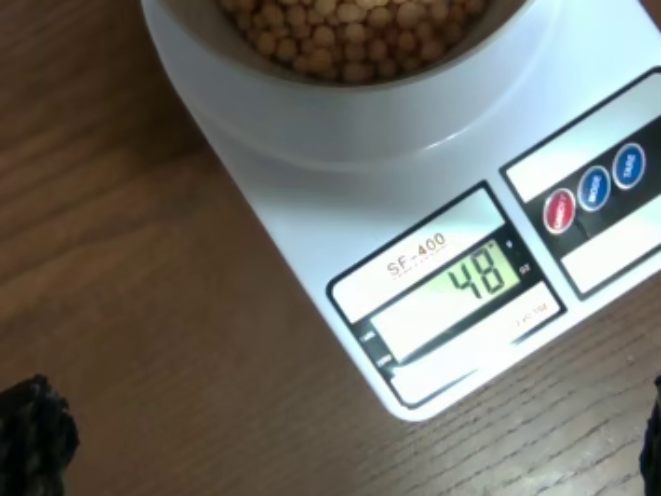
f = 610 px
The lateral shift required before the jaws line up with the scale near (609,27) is 8.6 centimeters to the right.
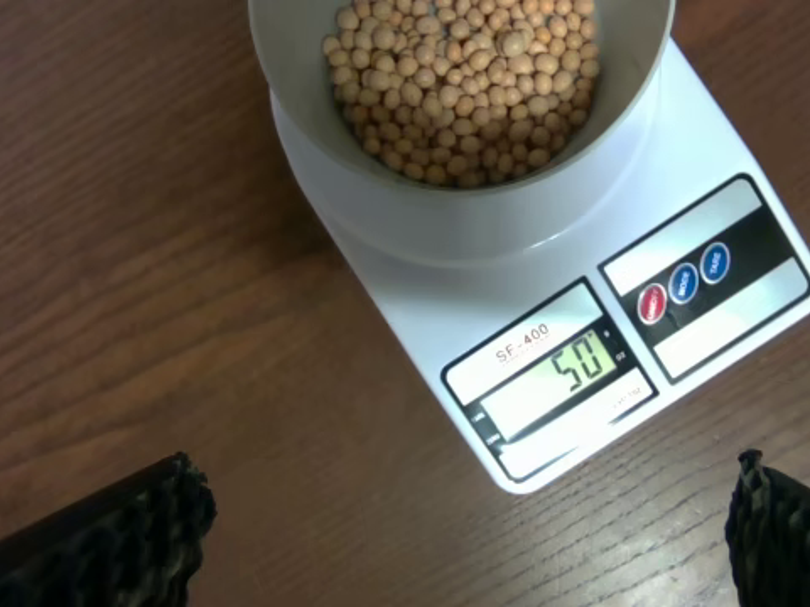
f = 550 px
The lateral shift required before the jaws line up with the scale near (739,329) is 10.4 centimeters to the right.
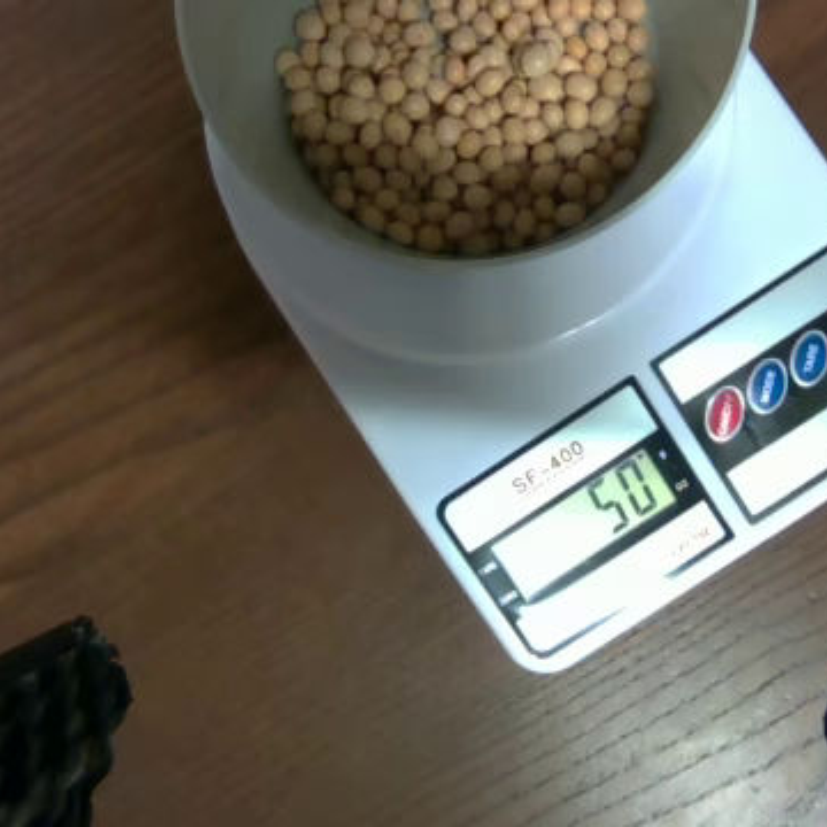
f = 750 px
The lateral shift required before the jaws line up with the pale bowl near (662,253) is 4.8 centimeters to the right.
